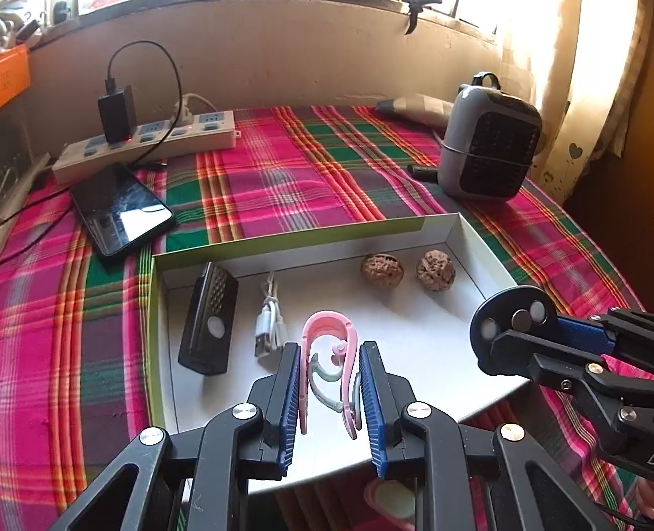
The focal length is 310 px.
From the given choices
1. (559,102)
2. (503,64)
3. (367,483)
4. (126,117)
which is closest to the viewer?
(367,483)

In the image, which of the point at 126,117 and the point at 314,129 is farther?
the point at 314,129

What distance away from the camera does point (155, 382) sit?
0.128 meters

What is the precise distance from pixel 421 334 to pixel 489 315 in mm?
81

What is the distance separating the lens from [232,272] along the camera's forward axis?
20.8 centimetres

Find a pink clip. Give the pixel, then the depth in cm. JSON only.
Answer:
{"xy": [329, 328], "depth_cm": 12.0}

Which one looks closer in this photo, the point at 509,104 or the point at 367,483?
the point at 367,483

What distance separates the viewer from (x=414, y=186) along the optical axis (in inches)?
12.93

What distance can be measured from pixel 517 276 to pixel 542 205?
0.205 meters

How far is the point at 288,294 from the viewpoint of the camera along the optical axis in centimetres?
21.1

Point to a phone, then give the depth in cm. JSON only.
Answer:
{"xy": [122, 213], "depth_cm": 23.7}

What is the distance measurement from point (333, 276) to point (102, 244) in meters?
0.196

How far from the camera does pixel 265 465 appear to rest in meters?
0.064

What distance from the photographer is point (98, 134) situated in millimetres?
382

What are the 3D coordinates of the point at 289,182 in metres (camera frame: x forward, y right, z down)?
(0.302, -0.037, -0.083)

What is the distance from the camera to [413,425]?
7.2 cm

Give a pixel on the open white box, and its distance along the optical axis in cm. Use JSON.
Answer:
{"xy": [435, 228], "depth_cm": 24.9}

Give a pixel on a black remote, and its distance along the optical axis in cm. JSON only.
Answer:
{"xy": [210, 318], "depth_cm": 16.4}

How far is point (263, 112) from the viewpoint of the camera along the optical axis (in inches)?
17.23

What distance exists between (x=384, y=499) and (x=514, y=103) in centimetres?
35.0

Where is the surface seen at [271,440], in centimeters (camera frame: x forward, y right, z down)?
(7.1, -1.5, 4.6)

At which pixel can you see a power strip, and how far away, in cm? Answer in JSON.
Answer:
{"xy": [145, 143], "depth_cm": 30.4}

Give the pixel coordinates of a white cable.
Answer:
(270, 328)
